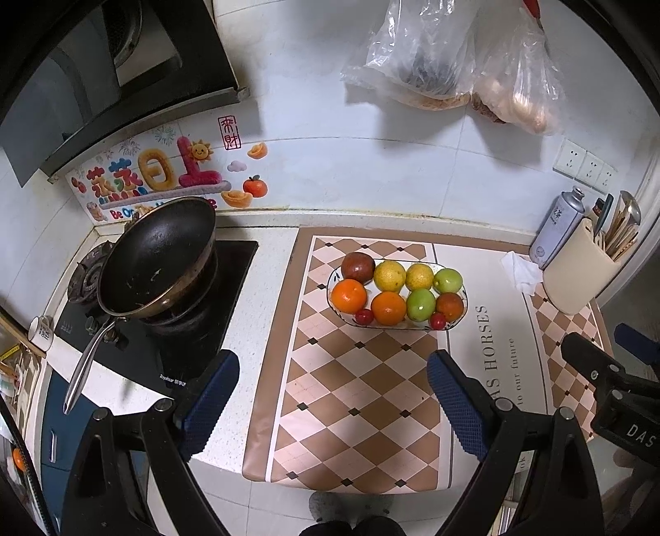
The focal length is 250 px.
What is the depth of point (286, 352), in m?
0.42
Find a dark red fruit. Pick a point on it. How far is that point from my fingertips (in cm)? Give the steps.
Where the fingertips would meet: at (331, 345), depth ≈ 13.1 cm
Dark red fruit: at (358, 267), depth ≈ 44.9 cm
Ahead = object depth - fingertip depth = 44.9 - 13.1 = 31.8 cm
Right of the fingertips ≈ 4.7 cm
Down from the fingertips ≈ -5.7 cm
Straight-line distance = √(ahead² + right² + down²) = √(31.8² + 4.7² + (-5.7)²) = 32.6 cm
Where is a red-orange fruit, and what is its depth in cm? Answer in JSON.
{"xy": [450, 307], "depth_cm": 40.0}
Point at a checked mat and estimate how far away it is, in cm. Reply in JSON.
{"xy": [359, 392], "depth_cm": 37.8}
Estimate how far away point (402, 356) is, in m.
0.41
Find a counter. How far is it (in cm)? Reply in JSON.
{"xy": [268, 264], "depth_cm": 54.9}
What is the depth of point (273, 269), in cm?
54.1
